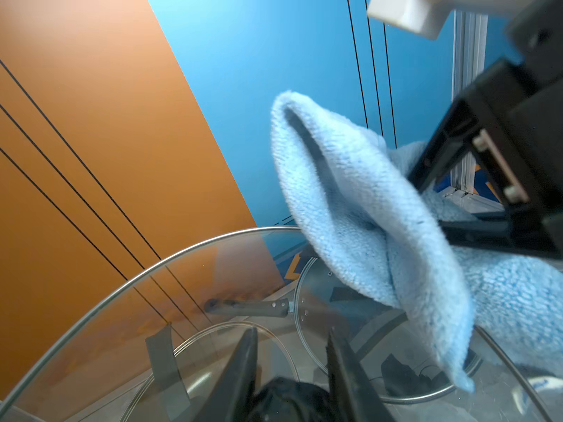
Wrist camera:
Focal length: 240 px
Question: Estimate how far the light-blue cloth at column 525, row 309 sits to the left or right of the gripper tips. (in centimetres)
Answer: From here, 10 cm to the right.

